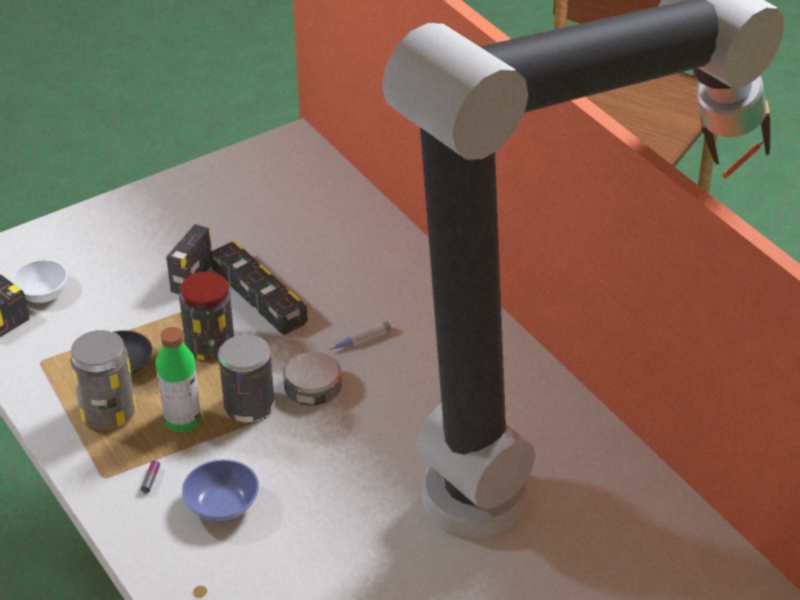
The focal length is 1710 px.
Q: distance from camera to the bowl at (41, 279)? A rough figure will do. Write numbers in words.
A: Two hundred sixty-nine centimetres.
Q: From this vantage point, how far off is the spot at (503, 186)? A rough figure will do. Write numbers in words.
A: Two hundred forty-nine centimetres.
Q: Say the depth of the bottle at (177, 382). A rough figure will do. Write numbers in words.
A: Two hundred thirty-eight centimetres.
Q: Depth-wise, the box at (189, 256) or the spot at (640, 62): which comes first?
A: The spot at (640, 62).
